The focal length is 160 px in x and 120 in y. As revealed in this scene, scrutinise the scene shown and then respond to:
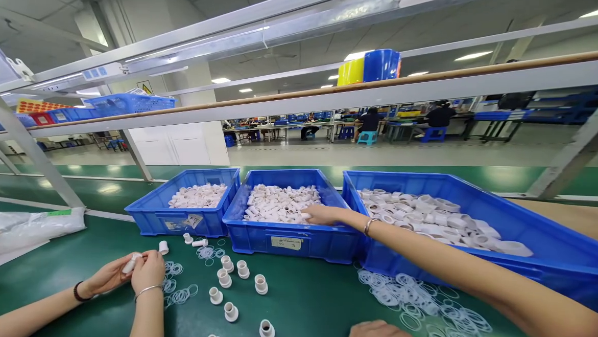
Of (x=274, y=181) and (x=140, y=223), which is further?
(x=274, y=181)

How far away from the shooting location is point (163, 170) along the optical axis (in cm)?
144.2

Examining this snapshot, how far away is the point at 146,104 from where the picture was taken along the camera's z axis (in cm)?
47.0

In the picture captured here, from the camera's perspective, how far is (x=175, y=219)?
476 millimetres

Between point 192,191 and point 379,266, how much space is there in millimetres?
816

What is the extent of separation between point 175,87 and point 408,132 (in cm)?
623.5

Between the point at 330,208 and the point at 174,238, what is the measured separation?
0.573 meters

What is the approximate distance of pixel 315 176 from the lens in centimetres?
88.2

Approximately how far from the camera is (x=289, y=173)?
2.865 feet

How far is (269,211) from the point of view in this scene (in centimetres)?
62.8

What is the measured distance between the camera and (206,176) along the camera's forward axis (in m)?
0.870

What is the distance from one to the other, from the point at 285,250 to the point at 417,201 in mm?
599

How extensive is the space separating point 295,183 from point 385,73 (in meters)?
0.655

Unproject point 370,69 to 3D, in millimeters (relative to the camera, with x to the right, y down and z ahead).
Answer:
(133, -264, 378)

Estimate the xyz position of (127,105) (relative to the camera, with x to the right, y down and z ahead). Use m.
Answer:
(-0.599, -0.308, 0.404)

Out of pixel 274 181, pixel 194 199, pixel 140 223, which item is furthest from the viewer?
pixel 274 181

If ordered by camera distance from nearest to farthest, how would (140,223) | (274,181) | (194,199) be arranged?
(140,223), (194,199), (274,181)

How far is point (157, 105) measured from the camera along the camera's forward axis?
1.725 feet

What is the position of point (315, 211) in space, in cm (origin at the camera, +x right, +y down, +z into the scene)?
(4.0, 15.7, 48.4)

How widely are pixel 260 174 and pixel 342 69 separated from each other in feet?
2.102

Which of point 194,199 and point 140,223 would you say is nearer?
point 140,223

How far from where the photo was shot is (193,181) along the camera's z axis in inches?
33.65
